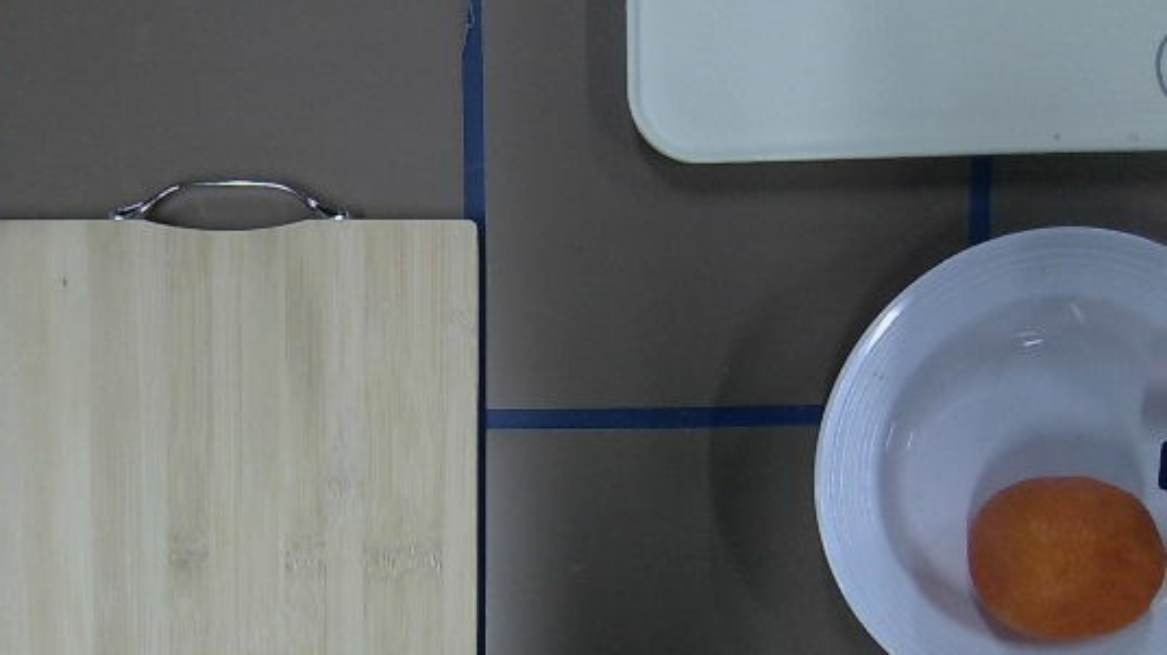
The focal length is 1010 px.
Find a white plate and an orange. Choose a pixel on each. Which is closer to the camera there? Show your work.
White plate: pixel (1015, 366), depth ~ 47.9 cm
Orange: pixel (1067, 558), depth ~ 42.7 cm
Comparison: 42.7 < 47.9
Answer: orange
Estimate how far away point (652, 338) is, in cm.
49.1
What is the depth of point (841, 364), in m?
0.490
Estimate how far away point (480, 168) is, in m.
0.485
